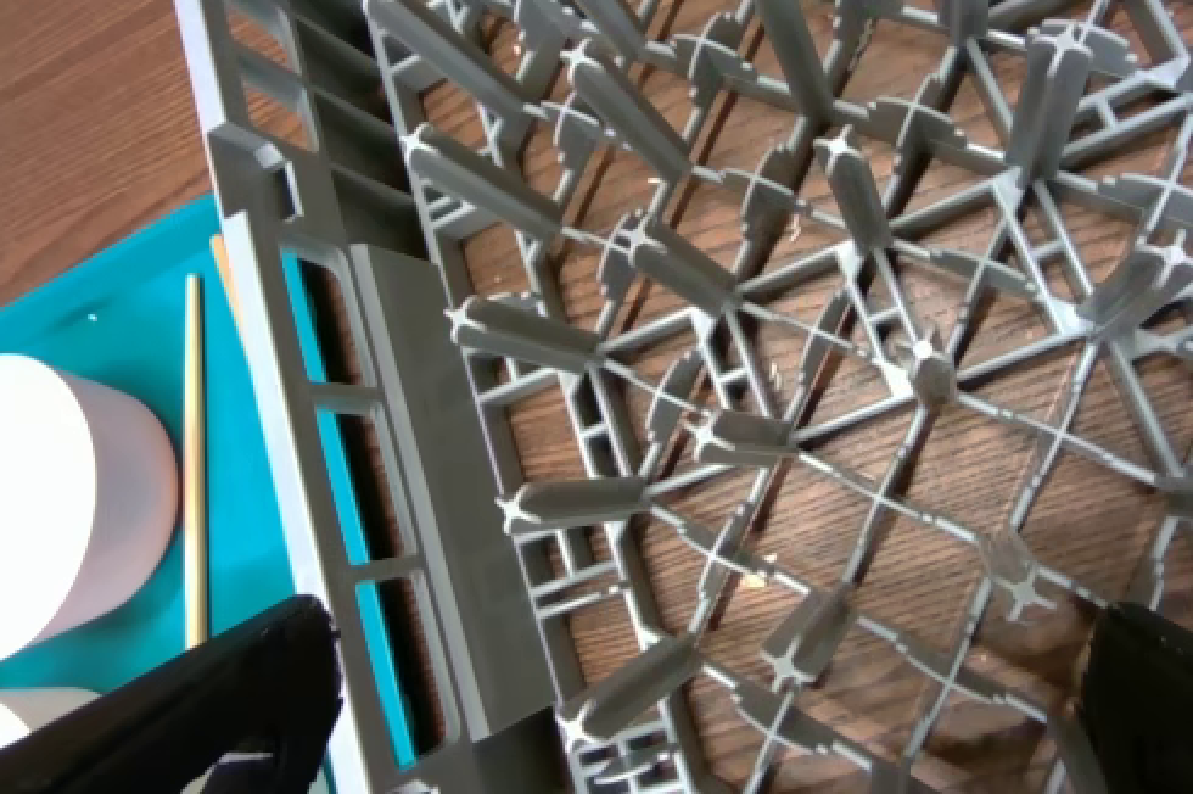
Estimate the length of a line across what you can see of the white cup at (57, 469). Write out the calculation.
Real size ≈ 9.9 cm
Edge pixels: (57, 371), (57, 632)
Apparent size = 632 - 371 = 261 px
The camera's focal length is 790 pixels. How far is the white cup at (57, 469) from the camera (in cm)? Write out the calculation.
Depth = focal length · real size / apparent size = 790 · 9.9 / 261 = 30.0 cm
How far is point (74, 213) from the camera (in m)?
0.39
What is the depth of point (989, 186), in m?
0.24
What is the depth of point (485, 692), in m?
0.23
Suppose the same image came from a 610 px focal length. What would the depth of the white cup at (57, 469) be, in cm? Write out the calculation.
Depth = focal length · real size / apparent size = 610 · 9.9 / 261 = 23.1 cm
